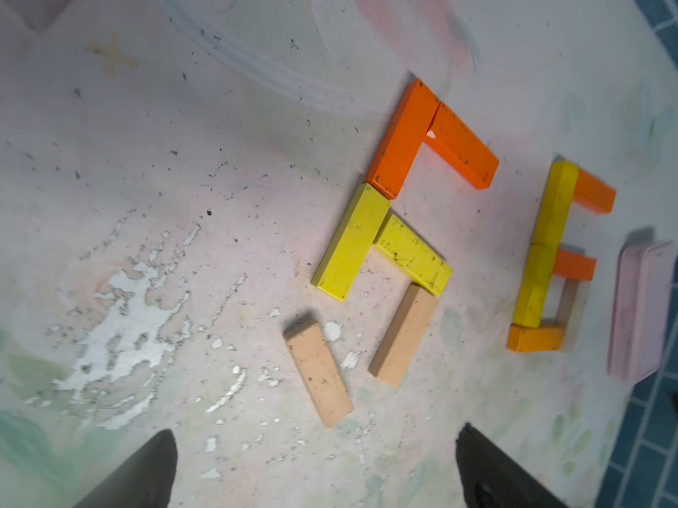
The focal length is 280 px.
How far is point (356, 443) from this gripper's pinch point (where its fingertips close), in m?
0.218

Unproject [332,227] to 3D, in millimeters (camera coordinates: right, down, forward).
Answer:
(-7, -19, 239)

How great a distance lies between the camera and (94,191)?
164 millimetres

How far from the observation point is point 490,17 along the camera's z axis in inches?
11.58

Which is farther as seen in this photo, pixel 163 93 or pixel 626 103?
pixel 626 103

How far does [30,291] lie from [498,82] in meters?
0.414

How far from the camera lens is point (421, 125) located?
0.832 feet

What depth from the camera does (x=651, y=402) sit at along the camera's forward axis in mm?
539

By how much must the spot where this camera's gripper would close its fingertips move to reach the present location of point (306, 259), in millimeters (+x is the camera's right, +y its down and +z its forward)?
(-20, -51, 139)

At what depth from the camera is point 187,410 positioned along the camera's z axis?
0.650ft

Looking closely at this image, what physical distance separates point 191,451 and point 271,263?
14.6 cm

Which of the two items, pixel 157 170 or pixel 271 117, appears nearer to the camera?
pixel 157 170

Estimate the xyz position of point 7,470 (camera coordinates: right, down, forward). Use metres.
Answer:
(-0.204, 0.124, 0.152)

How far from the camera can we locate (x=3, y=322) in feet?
0.486

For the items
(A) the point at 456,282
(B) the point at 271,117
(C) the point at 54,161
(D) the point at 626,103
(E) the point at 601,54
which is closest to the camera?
(C) the point at 54,161

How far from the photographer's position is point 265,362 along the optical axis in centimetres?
22.3

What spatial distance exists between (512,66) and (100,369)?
17.21 inches

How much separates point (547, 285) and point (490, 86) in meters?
0.222

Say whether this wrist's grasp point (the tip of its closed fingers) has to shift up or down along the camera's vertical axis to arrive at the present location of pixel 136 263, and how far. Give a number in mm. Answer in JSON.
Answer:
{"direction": "up", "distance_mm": 49}

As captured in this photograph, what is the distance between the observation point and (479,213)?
0.317 metres

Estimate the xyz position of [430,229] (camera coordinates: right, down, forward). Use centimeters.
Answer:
(8.8, -2.1, 29.0)

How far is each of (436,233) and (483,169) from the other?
0.239 feet

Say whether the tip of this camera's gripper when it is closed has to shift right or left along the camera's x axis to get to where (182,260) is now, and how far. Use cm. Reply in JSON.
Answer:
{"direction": "left", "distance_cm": 10.1}

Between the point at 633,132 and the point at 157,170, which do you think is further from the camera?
the point at 633,132

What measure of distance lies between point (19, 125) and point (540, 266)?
46.2 centimetres

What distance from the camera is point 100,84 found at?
0.162 meters

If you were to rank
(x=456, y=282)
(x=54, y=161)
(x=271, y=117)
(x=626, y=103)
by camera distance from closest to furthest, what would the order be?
(x=54, y=161)
(x=271, y=117)
(x=456, y=282)
(x=626, y=103)
